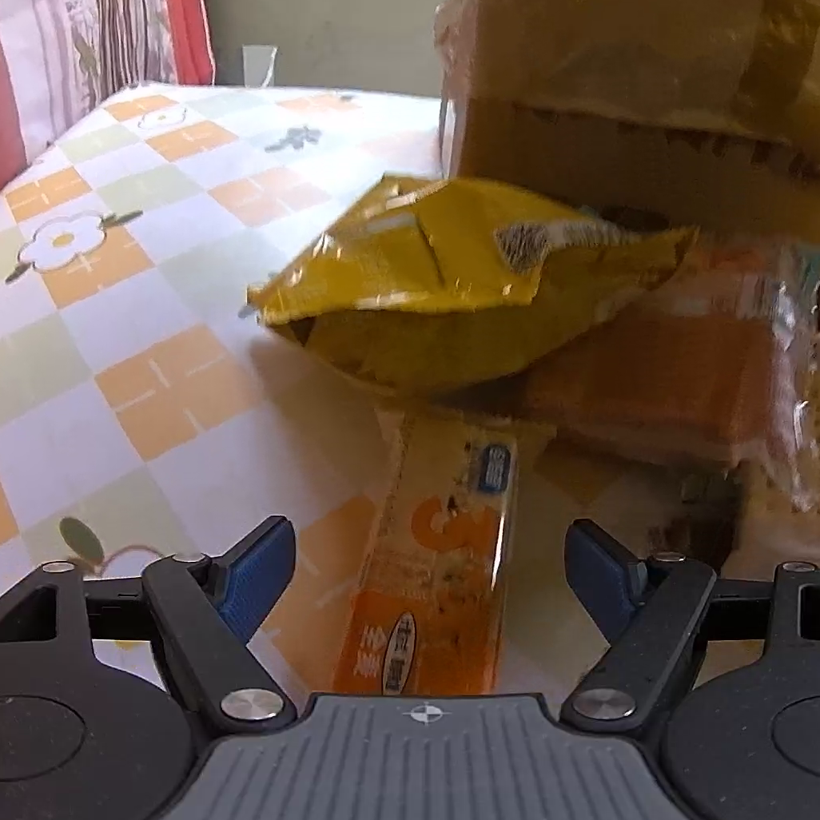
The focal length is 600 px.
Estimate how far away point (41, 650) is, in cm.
6.1
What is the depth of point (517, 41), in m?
0.192
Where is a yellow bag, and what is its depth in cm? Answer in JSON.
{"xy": [432, 288], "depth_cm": 14.7}
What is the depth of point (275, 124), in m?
0.396
